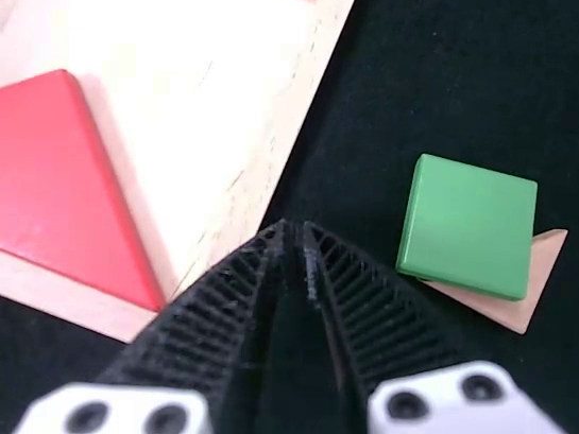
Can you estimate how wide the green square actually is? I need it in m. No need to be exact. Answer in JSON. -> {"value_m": 0.04}
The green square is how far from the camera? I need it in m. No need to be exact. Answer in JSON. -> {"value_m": 0.13}
